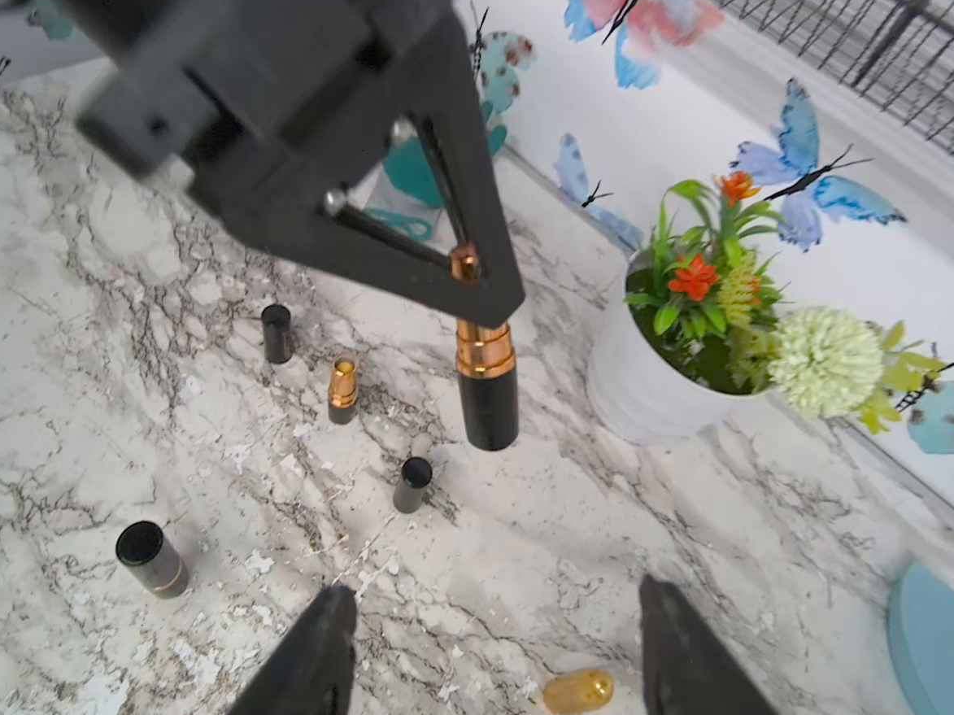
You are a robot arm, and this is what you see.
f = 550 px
### How much distance separates the camera from the gold lipstick at 487,357 (millimeters)? No need to be exact. Leave out the unit.
166

### Give the horizontal offset in the image from the fingertips to the white flower pot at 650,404. I need it in millimeters. No need to be exact.
115 right

